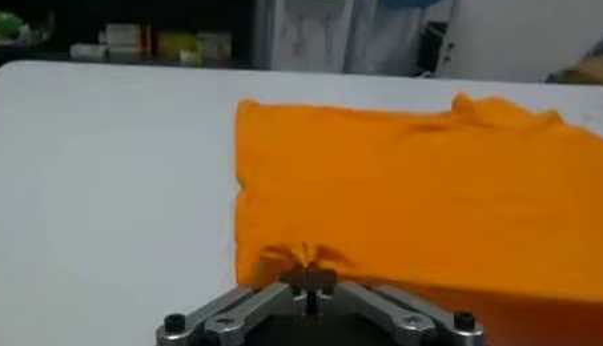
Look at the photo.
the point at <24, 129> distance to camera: 47.6 cm
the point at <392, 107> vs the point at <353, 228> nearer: The point at <353, 228>
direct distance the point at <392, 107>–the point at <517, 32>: 188.7 cm
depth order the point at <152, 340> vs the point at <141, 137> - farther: The point at <141, 137>
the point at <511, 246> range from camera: 38.7 cm
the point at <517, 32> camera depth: 218.9 cm
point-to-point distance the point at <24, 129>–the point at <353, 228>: 38.1 cm
